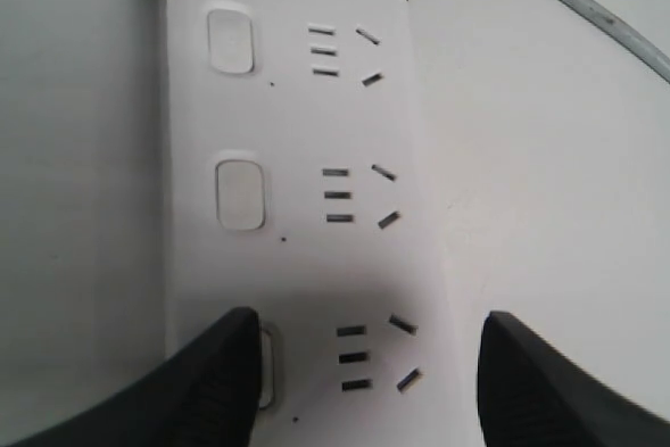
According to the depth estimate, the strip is 5.8 in from the camera.
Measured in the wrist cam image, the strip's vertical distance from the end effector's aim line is 0.5 in up.
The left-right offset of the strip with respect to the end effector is 0.4 in to the left.
